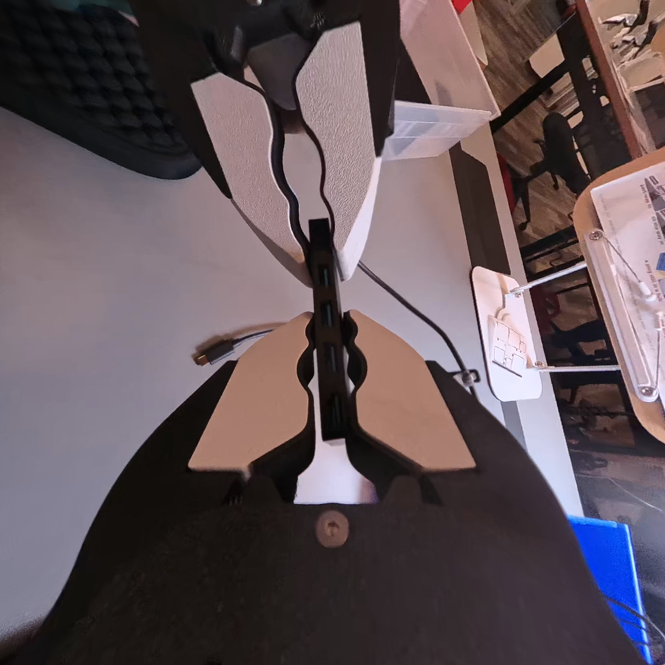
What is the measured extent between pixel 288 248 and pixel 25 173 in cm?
21.4

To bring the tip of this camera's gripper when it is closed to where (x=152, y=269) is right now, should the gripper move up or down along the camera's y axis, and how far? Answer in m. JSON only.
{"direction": "up", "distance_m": 0.042}

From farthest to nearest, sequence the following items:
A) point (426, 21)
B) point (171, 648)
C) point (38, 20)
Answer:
point (426, 21), point (38, 20), point (171, 648)

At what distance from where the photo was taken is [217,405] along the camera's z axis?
7.8 cm

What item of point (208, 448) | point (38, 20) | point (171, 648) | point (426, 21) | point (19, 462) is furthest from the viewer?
point (426, 21)

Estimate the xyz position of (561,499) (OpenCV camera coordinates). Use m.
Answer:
(0.383, 0.280, 0.467)

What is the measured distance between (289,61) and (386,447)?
16.0cm

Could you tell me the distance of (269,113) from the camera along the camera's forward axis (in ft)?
0.360

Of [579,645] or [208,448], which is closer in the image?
[579,645]

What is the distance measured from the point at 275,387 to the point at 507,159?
3648 mm

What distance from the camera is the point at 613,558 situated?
1.107 ft

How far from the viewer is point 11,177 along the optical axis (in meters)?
0.189

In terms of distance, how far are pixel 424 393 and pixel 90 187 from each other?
10.97 inches

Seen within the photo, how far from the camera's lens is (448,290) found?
0.431m

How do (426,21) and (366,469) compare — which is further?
(426,21)

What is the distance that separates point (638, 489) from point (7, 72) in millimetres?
2369

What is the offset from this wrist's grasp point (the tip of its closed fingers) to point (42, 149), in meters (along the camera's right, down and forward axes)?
(-0.209, -0.124, 0.057)

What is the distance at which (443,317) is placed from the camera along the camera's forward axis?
1.342ft

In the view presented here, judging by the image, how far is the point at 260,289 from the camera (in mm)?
267

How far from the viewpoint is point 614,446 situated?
4.883 feet

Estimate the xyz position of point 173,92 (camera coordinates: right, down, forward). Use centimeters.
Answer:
(-6.2, -9.4, 10.9)

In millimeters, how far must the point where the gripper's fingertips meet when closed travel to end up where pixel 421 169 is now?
443

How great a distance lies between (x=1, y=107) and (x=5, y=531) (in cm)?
27.3

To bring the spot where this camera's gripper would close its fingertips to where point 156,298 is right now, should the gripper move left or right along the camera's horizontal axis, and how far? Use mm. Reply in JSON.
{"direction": "left", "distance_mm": 137}

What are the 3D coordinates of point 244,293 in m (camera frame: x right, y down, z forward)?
(-0.082, -0.036, 0.258)

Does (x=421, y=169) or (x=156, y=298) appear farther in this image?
(x=421, y=169)

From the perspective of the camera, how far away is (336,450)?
27.1 cm
